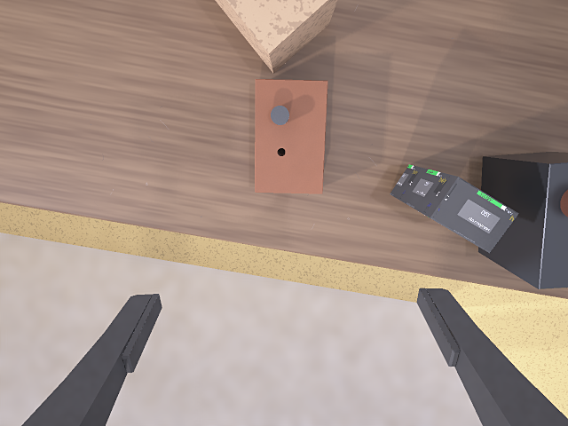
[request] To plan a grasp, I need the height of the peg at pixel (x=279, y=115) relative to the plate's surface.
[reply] 11 millimetres
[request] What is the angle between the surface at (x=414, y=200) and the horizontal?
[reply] 90 degrees
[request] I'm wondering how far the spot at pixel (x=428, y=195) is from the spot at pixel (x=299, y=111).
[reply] 109 millimetres
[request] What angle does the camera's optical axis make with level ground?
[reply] 78 degrees
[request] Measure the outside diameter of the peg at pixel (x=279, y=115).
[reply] 13 millimetres
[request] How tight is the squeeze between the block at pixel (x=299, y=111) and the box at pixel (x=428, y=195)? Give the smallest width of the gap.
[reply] 61 millimetres
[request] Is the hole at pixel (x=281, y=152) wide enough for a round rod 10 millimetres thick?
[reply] No
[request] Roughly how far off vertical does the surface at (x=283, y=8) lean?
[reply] 90 degrees
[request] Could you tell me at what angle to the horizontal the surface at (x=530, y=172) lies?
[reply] 90 degrees
